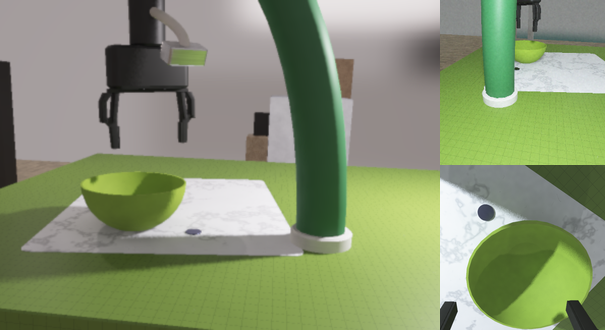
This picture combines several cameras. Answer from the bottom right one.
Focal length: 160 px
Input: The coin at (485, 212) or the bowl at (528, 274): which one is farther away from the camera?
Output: The bowl is farther.
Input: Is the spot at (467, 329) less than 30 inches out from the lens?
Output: yes
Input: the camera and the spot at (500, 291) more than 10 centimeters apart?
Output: yes
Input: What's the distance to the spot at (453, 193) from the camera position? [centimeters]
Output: I'd estimate 23.6 centimeters.
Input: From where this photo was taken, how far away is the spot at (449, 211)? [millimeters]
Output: I'd estimate 246 millimeters.
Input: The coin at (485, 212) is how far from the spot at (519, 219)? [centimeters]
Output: The distance is about 5.3 centimeters.
